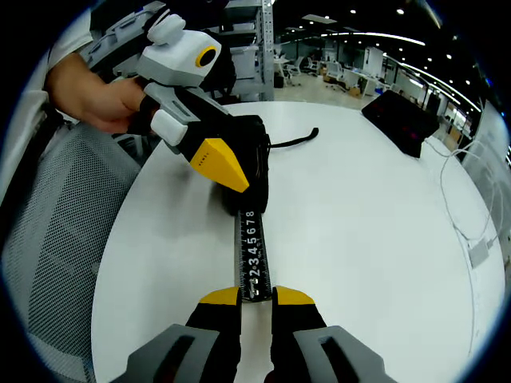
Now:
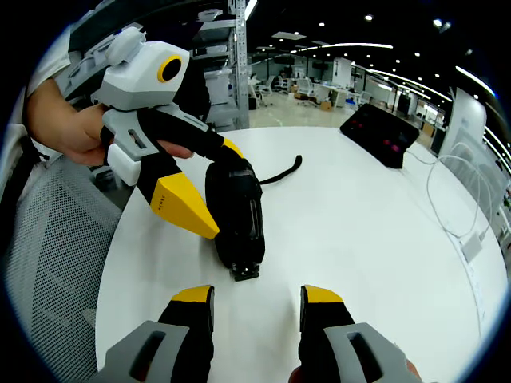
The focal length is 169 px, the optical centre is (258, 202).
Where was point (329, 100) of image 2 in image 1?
[358, 87]
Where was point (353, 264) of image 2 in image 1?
[354, 232]
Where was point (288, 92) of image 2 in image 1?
[317, 74]
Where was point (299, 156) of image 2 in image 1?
[315, 128]
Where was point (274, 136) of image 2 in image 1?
[294, 109]
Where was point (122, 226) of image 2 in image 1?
[138, 182]
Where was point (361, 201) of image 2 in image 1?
[371, 176]
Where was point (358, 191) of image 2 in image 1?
[370, 168]
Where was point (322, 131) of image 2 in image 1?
[344, 111]
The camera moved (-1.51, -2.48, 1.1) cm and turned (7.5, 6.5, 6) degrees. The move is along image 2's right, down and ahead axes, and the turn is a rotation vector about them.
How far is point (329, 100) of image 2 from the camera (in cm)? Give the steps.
In image 1: (358, 87)
Lens distortion: too large to triangulate
Depth by eye ≈ 341.5 cm
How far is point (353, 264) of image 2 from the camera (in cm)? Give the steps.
In image 1: (354, 232)
Lens distortion: too large to triangulate
Depth by eye ≈ 15.8 cm
